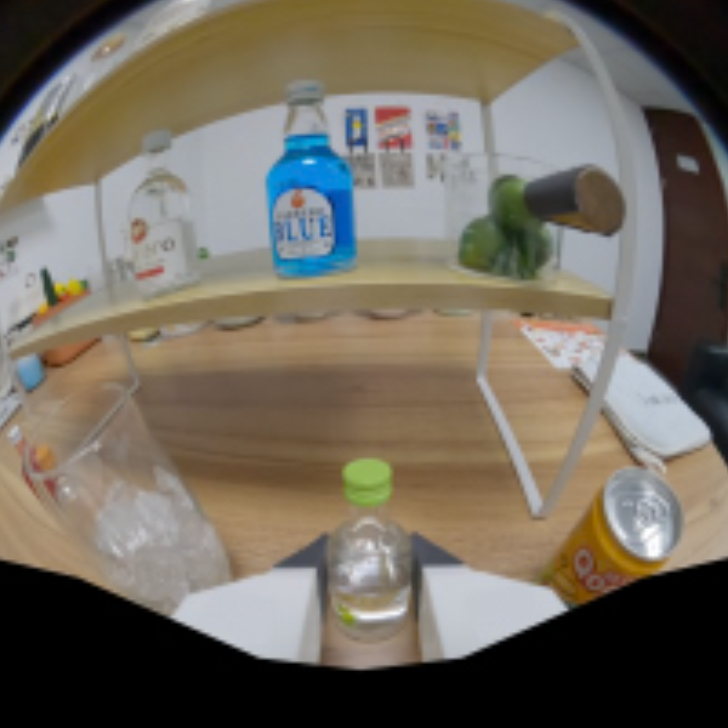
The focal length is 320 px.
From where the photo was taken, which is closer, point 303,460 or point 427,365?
point 303,460

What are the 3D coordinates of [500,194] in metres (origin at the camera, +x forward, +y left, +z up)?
(0.104, -0.054, 0.068)

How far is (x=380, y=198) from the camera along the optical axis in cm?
169.8

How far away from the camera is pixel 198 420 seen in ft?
1.016

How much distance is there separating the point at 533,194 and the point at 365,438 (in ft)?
0.772

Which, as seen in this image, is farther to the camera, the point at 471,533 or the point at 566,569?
the point at 471,533

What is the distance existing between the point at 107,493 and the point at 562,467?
22.5 centimetres

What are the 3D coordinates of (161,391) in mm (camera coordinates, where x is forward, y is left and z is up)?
(372, 276, -33)

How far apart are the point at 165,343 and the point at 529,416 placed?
61.2 cm

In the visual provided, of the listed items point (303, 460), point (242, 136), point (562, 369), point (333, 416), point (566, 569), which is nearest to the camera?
point (566, 569)

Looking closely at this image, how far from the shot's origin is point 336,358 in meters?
0.427

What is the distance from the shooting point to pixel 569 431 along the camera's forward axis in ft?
0.869

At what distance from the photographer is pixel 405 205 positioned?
1.708 metres

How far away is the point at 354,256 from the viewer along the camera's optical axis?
14.1 centimetres

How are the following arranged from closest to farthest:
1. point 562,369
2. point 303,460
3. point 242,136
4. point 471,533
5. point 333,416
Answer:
point 471,533 < point 303,460 < point 333,416 < point 562,369 < point 242,136

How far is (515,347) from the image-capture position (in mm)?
438

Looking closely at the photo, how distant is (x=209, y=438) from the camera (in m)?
0.283

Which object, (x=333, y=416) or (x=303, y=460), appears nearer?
(x=303, y=460)

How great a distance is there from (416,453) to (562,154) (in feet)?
7.503

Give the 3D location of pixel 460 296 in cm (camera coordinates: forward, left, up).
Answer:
(11.6, -3.7, 2.6)

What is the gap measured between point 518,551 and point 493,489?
58 millimetres

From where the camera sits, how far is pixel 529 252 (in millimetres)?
112

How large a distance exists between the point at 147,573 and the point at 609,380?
228mm
